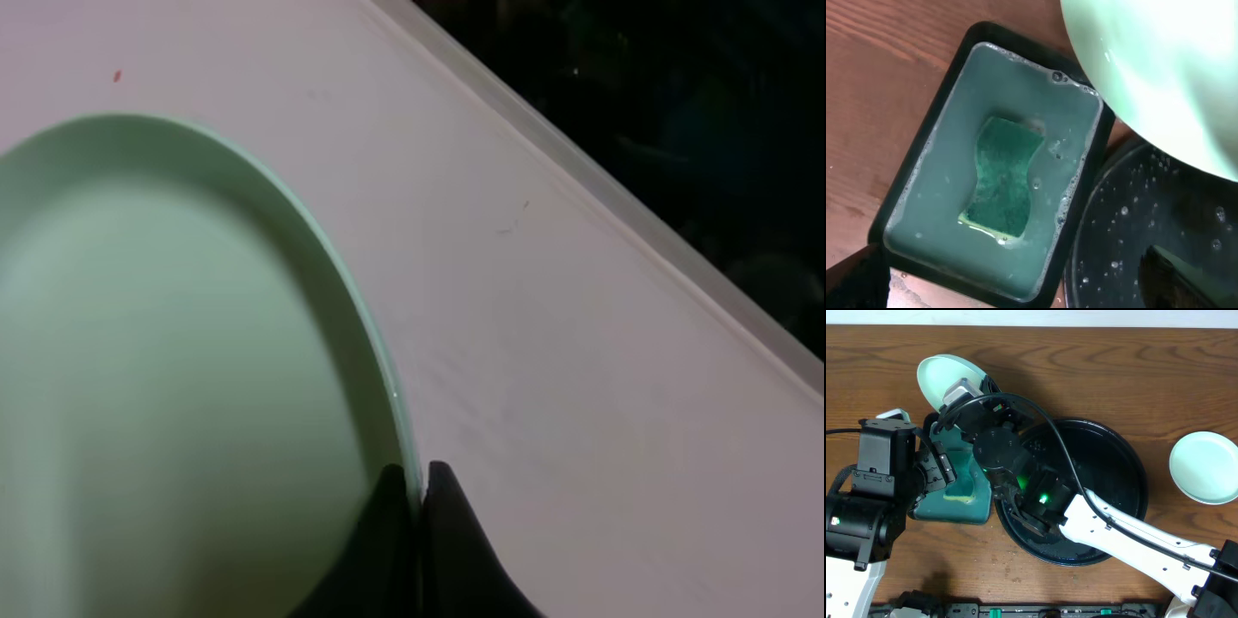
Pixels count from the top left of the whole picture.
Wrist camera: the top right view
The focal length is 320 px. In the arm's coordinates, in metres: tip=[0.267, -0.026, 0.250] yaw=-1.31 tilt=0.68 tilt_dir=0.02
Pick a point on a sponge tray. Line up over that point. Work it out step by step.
Sponge tray: at (923, 158)
Where the gripper would land: (968, 227)
Gap right in the picture ≈ -0.051 m
Gap up in the picture ≈ 0.073 m
Picture right, in the arm's axes = (cos(yaw), sin(yaw)) = (cos(-1.31), sin(-1.31)) = (0.258, -0.966)
Picture up, in the arm's axes = (-sin(yaw), cos(yaw)) = (0.966, 0.258)
Move = gap right * picture right + gap up * picture up = -0.051 * (0.258, -0.966) + 0.073 * (0.966, 0.258) = (0.057, 0.068) m
Goal = tip + move = (0.267, -0.026) + (0.057, 0.068) = (0.324, 0.042) m
Distance to move = sqrt(0.057^2 + 0.068^2) = 0.089 m
Lined up already (within 0.02 m)? 0.089 >= 0.02, so no
